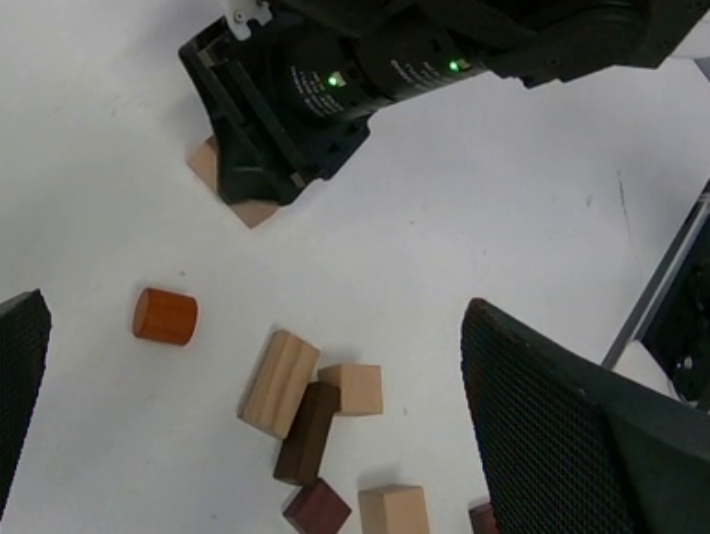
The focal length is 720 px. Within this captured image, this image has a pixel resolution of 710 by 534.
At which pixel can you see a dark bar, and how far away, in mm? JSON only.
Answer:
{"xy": [307, 433], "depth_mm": 428}

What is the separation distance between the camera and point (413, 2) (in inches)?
10.60

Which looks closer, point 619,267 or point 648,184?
point 619,267

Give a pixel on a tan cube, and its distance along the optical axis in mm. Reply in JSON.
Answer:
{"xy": [351, 389], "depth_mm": 447}

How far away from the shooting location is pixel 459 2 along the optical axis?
0.262 m

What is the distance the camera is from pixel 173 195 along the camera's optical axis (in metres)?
0.442

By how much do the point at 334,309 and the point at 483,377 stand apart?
354 millimetres

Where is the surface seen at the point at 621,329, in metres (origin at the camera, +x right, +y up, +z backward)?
(0.222, -0.051, -0.633)

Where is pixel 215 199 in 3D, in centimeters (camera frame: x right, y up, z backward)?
(-9.0, 4.4, -45.7)

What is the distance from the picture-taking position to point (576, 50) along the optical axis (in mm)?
267

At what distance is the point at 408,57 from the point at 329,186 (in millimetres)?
210

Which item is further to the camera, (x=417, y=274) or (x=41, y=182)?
(x=417, y=274)

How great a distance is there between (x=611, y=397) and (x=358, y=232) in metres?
0.418

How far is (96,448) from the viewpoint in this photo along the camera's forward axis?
0.386 meters

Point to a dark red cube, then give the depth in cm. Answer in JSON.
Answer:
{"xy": [318, 514], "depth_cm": 43.3}

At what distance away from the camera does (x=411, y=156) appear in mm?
553

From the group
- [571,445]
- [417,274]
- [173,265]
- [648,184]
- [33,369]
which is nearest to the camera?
[571,445]

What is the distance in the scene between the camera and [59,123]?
412 mm

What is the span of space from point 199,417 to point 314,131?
0.181m

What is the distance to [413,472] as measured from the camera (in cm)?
49.2
